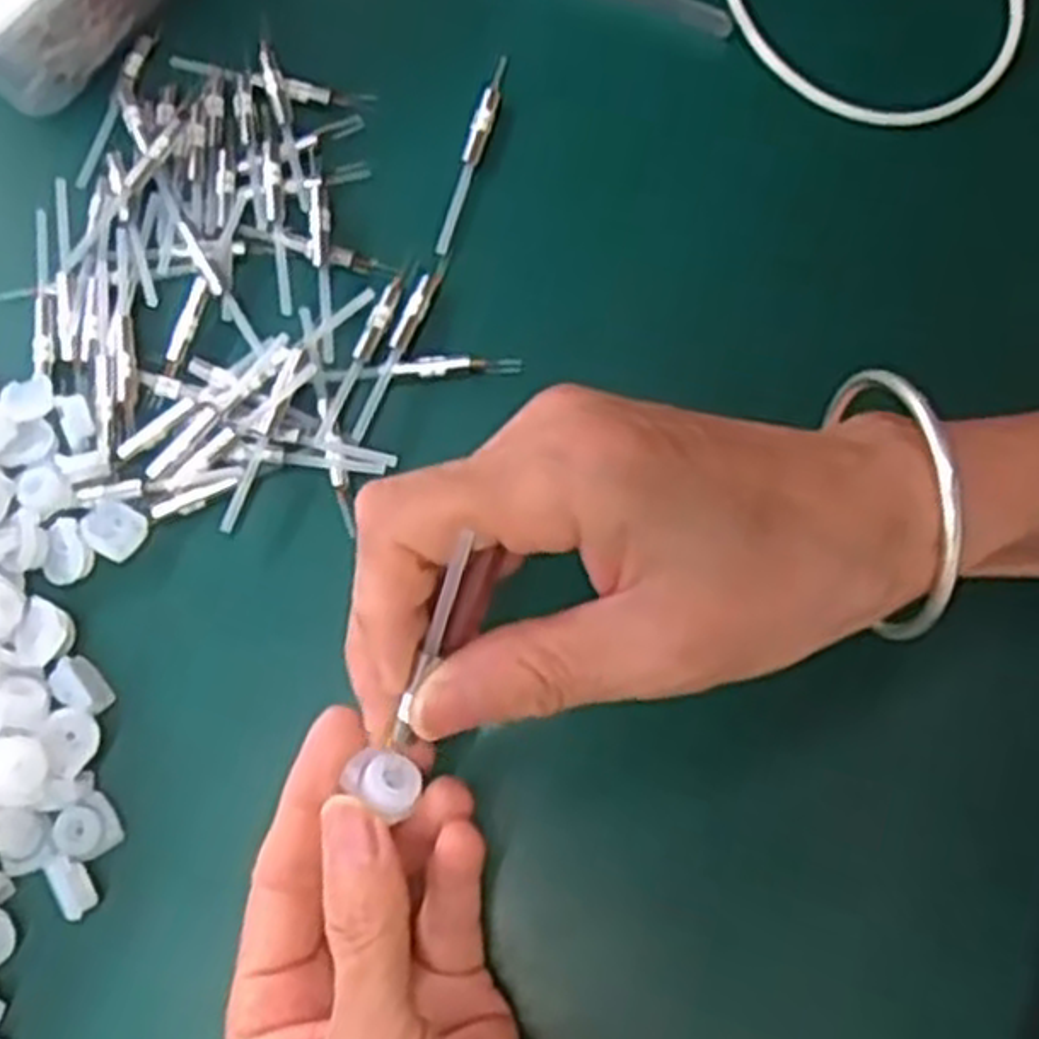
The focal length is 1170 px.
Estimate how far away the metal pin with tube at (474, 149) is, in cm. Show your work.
Endpoints: (504, 58), (436, 261)
True size ≈ 7.1 cm
Size in the image = √((504 − 436)² + (261 − 58)²) = 214 px
Distance from the camera = focal length × true size / size in the image = 1170 × 7.1 / 214 = 38.8 cm
